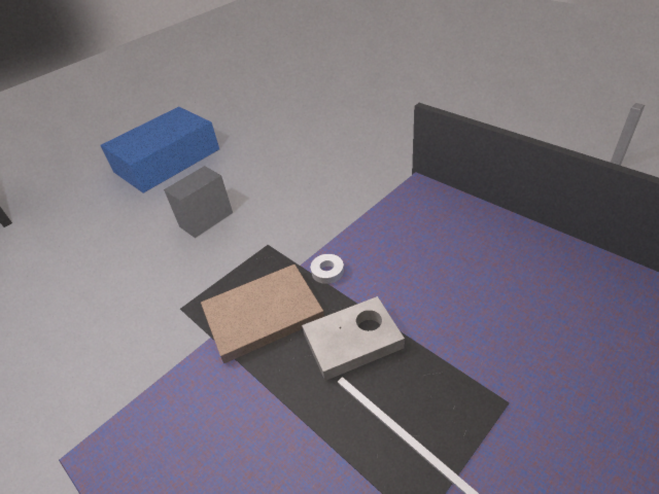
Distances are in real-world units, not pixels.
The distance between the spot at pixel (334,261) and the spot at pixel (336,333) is 8 inches.
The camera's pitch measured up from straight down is 46°.
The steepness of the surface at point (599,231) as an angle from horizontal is 90°.
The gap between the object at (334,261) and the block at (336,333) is 4 inches.
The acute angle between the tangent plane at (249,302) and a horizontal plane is 0°.
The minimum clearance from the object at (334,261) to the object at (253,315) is 1 inch.
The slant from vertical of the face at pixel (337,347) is 90°.
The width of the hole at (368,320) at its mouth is 2 inches.
